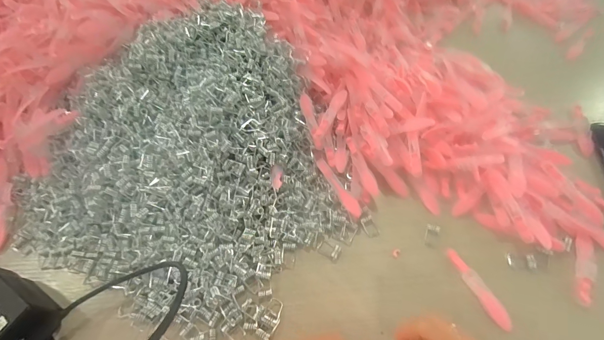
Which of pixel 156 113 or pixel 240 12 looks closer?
pixel 156 113

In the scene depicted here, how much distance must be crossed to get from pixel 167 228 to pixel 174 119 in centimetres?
12.9

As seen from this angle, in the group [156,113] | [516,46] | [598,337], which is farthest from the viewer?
[516,46]

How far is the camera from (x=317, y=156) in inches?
15.07

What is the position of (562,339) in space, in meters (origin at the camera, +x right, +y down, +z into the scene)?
(0.220, 0.143, 0.267)

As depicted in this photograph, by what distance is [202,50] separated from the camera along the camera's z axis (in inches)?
16.59

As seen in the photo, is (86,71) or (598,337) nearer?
(598,337)

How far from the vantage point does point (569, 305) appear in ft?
0.917

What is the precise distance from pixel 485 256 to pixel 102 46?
1.683 feet

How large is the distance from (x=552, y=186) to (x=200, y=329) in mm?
380

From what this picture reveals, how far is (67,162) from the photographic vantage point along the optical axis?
1.242ft

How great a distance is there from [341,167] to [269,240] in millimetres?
113

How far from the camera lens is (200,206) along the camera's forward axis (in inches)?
13.31

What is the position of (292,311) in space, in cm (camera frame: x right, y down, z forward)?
(-0.9, 13.6, 30.2)

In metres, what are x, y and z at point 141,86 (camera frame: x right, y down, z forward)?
(-0.201, -0.104, 0.395)

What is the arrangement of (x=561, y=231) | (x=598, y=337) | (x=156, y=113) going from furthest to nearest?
(x=156, y=113)
(x=561, y=231)
(x=598, y=337)

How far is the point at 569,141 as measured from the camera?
37.4cm

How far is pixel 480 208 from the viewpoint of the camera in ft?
1.088

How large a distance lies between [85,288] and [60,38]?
306mm

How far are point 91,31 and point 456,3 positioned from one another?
0.562 m

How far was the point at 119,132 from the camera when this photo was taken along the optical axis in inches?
14.79

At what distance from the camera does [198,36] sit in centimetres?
42.3

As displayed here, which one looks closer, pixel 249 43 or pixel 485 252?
pixel 485 252
